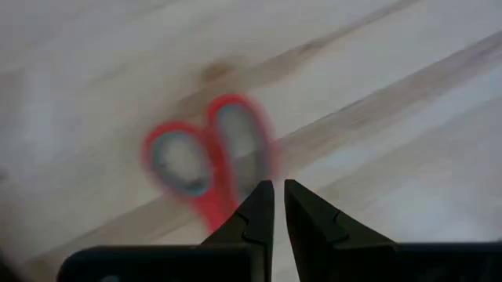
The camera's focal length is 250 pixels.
Lateral offset, tool tip to the red-handled scissors near 205,157?
left 3.8 centimetres
How far does the TCP still need to travel forward to reach the level of the red-handled scissors near 205,157?
roughly 4.4 centimetres
